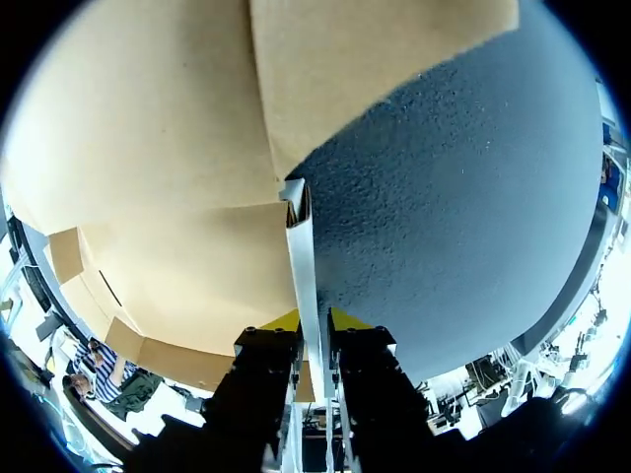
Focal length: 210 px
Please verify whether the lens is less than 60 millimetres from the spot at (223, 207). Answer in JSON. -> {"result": false}
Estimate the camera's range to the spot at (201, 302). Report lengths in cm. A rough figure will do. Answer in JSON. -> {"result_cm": 11}
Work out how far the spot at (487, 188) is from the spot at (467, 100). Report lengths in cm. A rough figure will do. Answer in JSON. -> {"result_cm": 5}
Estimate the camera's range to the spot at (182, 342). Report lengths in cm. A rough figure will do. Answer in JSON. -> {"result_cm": 14}
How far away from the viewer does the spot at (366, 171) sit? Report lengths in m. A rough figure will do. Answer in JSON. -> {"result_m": 0.08}
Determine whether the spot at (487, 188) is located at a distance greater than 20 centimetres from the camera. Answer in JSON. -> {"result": false}
